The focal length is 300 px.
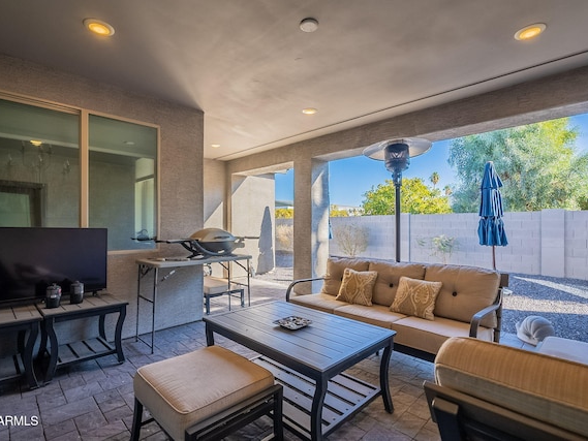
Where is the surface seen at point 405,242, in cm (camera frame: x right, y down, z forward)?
(189, 36, 501)

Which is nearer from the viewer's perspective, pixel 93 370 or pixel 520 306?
pixel 93 370

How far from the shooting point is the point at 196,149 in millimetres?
4033

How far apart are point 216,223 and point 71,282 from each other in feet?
13.2

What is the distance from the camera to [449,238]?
4.53 meters

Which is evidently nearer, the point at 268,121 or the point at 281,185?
the point at 268,121

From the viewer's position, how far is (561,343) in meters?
2.17

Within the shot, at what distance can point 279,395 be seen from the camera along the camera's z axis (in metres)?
1.67

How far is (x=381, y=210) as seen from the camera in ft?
22.5

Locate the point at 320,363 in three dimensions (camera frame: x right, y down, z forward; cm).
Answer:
(15, 81, 168)

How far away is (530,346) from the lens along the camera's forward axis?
314cm

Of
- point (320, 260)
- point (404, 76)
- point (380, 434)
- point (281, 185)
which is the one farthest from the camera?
point (281, 185)

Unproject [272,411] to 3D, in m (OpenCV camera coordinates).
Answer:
(-0.13, 1.12, 1.73)

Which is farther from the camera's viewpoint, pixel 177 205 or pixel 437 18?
pixel 177 205

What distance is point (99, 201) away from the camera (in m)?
3.23

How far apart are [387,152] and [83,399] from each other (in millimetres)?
3509

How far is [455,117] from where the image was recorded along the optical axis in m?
3.51

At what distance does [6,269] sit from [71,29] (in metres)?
2.04

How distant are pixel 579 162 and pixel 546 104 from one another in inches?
110

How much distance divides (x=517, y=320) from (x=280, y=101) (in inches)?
154

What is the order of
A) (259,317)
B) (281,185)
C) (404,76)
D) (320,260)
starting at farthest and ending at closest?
1. (281,185)
2. (320,260)
3. (404,76)
4. (259,317)

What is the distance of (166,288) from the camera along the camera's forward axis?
12.1 feet

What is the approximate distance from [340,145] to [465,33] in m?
2.45
